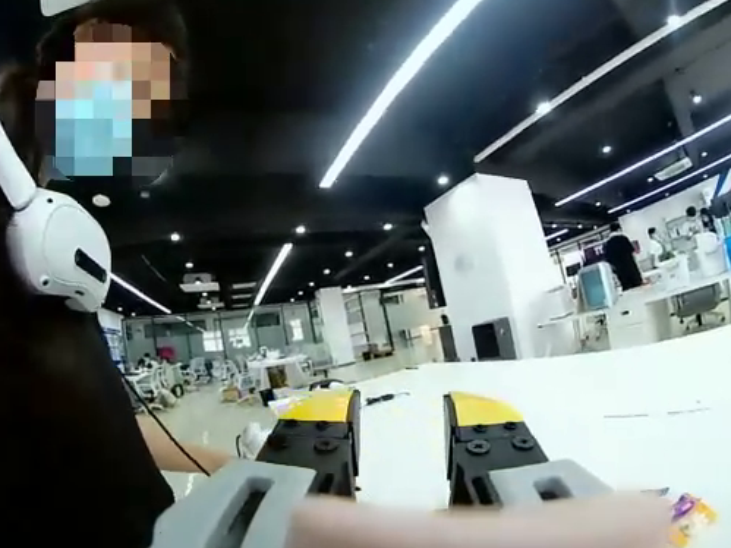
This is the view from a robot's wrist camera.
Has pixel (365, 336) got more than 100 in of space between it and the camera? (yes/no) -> Yes.
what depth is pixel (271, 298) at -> 601.5 cm, roughly.
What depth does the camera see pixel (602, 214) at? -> Close to 488.9 cm.
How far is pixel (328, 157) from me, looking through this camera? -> It's about 294.6 cm away.
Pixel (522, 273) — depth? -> The depth is 315.7 cm.
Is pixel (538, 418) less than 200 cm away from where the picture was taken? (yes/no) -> Yes.
